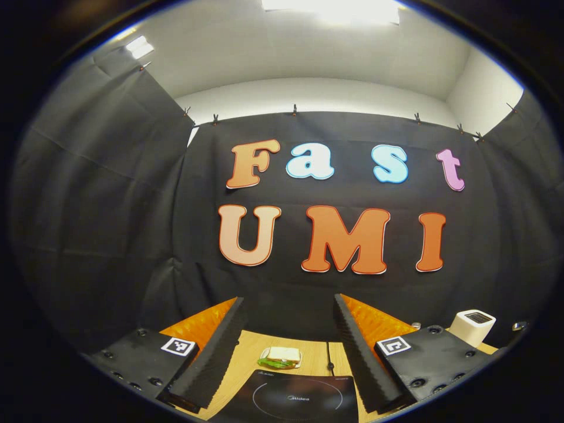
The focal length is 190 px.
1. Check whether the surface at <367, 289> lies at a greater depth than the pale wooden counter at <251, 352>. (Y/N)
Y
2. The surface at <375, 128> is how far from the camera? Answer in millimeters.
739
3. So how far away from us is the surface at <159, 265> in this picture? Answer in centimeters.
64.6
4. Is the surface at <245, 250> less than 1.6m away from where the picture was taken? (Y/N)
Y
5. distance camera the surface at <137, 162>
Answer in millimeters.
578
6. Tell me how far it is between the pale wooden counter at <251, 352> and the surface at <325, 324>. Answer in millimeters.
321
